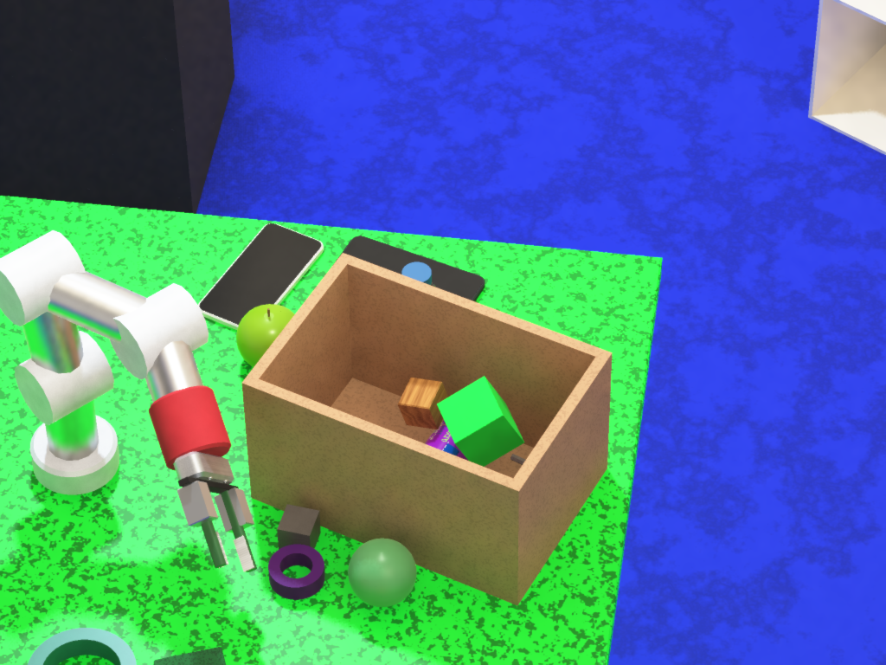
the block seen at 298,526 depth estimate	10 ft
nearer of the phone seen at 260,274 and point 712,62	The phone seen at 260,274
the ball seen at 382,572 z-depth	10 ft
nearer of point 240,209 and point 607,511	Point 607,511
